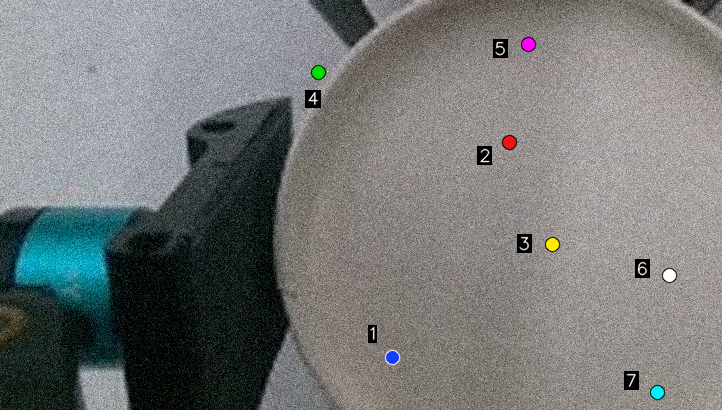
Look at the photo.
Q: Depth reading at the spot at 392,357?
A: About 87 mm.
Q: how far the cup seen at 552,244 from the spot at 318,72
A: Somewhere around 152 mm.
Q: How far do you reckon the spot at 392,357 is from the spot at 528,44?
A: roughly 35 mm
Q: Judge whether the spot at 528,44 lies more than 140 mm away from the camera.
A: No.
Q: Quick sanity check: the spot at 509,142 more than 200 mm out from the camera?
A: No.
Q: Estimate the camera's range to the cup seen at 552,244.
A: It's roughly 84 mm from the lens.
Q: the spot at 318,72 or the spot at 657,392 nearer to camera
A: the spot at 657,392
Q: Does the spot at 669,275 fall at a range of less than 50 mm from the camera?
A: No.
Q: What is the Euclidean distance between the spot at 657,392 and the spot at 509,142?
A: Approximately 29 mm.
